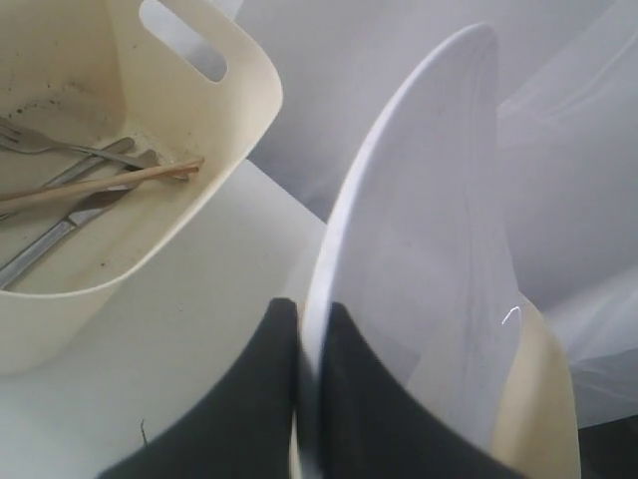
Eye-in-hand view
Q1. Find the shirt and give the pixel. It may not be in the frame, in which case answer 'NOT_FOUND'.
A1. NOT_FOUND

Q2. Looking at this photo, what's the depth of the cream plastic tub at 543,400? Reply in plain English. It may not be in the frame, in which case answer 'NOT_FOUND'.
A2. It's 35.7 cm away.

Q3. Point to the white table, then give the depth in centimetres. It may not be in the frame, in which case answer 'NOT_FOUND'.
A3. 200,330, 39.4 cm

